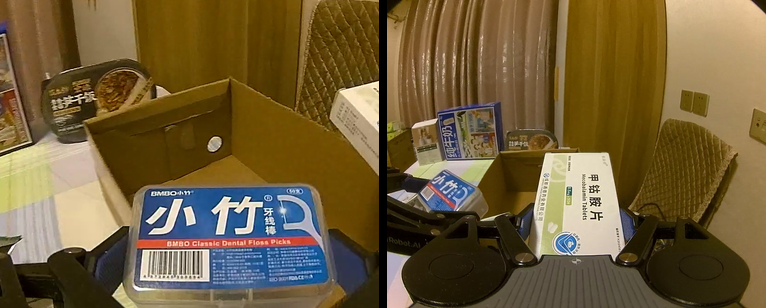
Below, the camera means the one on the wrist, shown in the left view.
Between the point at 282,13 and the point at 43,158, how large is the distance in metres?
0.711

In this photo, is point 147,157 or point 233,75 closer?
point 147,157

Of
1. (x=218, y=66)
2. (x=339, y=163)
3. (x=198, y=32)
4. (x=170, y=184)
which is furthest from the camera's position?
(x=218, y=66)

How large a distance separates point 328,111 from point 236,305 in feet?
2.714

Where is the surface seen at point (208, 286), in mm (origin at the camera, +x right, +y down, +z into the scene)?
(6, 45, 112)

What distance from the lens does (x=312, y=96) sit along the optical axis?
87.8 cm

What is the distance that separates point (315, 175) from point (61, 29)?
130.7 centimetres

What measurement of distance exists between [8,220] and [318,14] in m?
0.807

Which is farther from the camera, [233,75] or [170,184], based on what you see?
[233,75]

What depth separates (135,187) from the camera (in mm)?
468

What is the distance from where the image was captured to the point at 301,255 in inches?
4.56

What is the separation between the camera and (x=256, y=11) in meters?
0.832

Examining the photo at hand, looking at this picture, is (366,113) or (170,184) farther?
(170,184)

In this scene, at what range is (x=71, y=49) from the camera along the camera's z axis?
55.29 inches

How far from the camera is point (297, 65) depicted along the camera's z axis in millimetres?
979

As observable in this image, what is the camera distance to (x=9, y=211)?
18.00 inches

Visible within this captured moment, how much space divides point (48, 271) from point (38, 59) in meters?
1.460

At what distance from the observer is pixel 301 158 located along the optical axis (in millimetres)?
384

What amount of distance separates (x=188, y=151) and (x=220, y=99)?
0.083m

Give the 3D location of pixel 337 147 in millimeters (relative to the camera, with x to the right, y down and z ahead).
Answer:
(146, -6, 323)

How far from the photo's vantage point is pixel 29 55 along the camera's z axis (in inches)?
51.91

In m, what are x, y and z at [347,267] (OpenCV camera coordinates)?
(0.052, 0.038, 0.103)

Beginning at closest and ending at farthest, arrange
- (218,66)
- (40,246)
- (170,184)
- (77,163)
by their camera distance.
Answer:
(40,246)
(170,184)
(77,163)
(218,66)
